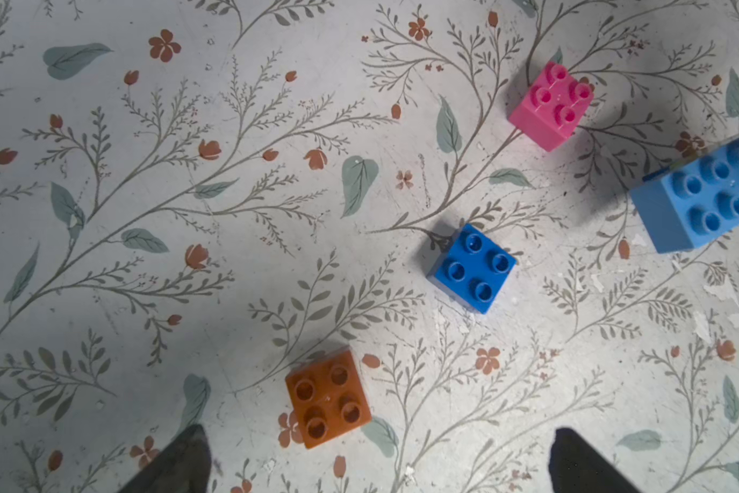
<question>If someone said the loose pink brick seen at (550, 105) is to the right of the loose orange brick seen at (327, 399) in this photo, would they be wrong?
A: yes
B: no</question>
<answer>B</answer>
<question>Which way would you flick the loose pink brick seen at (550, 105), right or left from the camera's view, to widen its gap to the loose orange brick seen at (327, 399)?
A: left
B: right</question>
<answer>B</answer>
